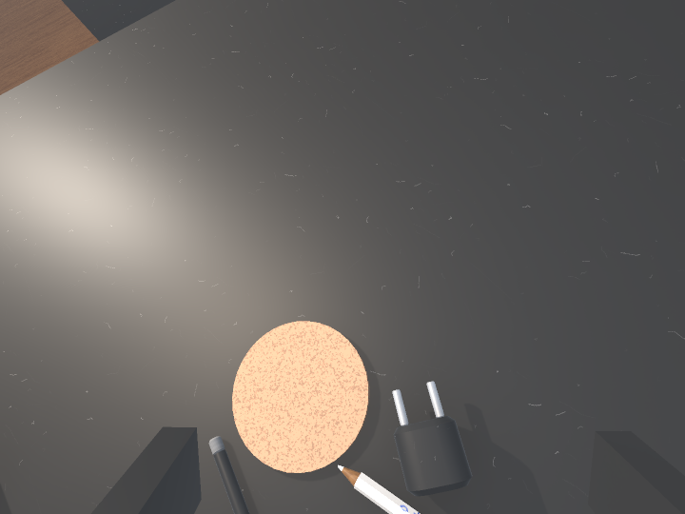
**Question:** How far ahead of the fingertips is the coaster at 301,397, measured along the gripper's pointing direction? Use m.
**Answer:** That'd be 0.127 meters.

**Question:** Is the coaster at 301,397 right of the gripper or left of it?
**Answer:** Left, I think.

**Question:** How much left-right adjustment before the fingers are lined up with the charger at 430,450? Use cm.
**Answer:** Approximately 2.8 centimeters right.

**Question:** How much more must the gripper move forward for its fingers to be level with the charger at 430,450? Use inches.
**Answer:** 3.3 inches or so.

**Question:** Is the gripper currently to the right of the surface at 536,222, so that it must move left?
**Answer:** no

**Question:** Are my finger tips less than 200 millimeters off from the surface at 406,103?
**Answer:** no

